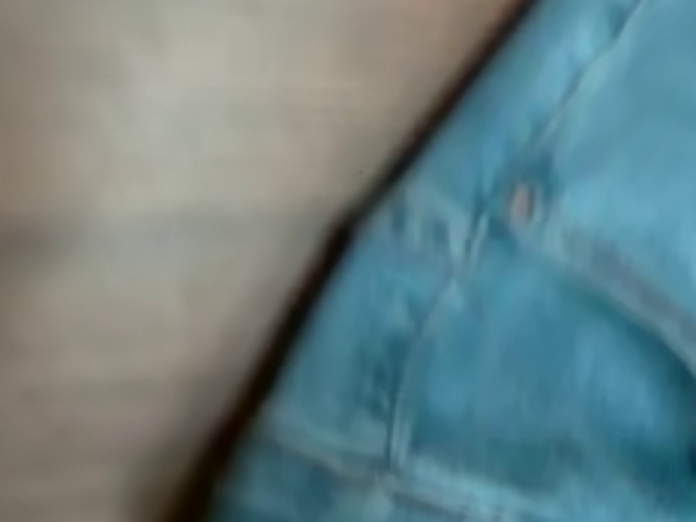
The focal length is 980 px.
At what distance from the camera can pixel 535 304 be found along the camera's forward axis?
0.707 ft

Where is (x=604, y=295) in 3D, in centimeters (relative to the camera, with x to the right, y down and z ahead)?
(5.9, 0.8, 21.9)

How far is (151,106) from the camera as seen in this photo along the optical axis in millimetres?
192

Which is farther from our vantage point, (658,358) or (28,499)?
(658,358)

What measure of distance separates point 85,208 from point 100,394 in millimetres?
36

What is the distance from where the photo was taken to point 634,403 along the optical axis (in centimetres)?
22.5

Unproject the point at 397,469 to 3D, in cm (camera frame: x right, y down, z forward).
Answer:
(1.1, 4.3, 20.0)

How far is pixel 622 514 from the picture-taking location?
221mm

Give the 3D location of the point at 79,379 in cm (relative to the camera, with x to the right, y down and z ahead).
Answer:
(-5.1, 2.3, 19.2)

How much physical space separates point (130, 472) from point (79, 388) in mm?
20

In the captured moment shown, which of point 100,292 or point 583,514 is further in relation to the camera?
point 583,514

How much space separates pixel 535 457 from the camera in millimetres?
214

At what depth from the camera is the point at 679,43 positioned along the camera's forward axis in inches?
8.83

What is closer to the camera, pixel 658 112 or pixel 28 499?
pixel 28 499

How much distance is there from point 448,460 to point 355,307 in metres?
0.04

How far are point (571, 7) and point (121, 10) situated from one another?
0.321 ft

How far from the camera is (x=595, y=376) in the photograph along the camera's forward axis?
0.22m

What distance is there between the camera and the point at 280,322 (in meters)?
0.20

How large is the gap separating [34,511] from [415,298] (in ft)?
0.28

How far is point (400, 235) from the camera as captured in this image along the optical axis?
205mm

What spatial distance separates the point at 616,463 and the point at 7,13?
160 mm
